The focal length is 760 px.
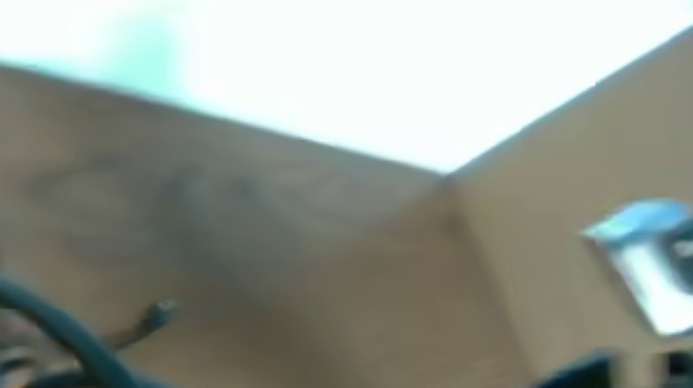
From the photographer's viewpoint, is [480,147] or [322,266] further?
[480,147]

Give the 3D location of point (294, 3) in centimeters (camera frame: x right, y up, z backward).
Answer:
(-4.4, 14.9, -61.7)

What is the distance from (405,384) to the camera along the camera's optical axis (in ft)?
2.44

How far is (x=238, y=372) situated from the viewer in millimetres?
560

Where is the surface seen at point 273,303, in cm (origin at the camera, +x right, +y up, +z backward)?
(-6.4, -9.4, -63.9)

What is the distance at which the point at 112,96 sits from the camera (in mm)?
607

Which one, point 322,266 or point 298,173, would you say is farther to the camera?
point 298,173

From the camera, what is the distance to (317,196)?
788 millimetres

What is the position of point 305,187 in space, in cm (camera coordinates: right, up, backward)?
(-4.4, 0.6, -78.1)

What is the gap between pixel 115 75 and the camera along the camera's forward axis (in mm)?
601

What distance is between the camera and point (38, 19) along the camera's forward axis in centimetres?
51.0

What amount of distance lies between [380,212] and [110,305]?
1.447 ft

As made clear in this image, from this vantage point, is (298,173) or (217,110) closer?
(217,110)

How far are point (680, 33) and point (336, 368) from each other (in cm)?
58.1

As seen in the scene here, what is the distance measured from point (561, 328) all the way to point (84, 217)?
2.183ft

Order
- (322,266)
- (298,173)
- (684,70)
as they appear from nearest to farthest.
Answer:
(322,266)
(298,173)
(684,70)

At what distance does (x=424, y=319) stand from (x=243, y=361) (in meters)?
0.32

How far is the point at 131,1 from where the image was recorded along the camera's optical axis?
0.53 m

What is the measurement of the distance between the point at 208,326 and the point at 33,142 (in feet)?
0.61

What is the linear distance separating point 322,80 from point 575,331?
47.1cm

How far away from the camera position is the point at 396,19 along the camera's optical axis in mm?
699

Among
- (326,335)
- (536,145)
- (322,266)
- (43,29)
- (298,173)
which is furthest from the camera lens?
(536,145)

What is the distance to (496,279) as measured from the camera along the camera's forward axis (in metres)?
1.03
